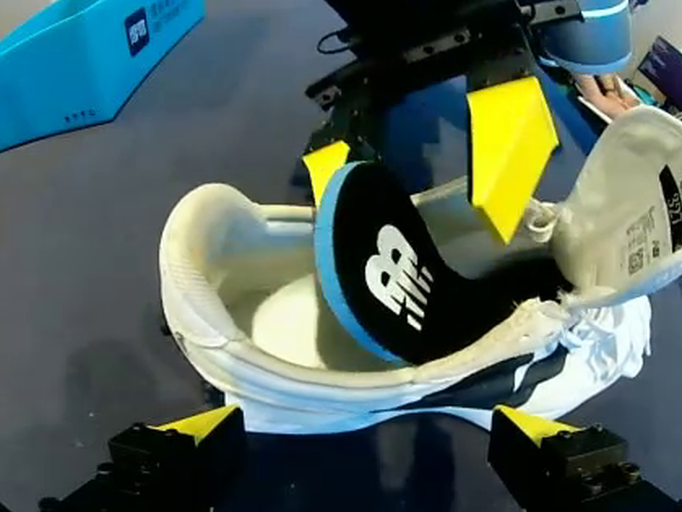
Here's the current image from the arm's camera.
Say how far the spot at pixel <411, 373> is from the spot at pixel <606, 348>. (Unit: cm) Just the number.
12.1

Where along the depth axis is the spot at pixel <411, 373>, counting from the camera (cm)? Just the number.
9.7

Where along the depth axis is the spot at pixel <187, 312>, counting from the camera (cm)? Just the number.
8.8

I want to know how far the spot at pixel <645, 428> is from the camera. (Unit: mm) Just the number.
165

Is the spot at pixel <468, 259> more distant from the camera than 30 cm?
no

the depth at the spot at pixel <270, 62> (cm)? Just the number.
38.1

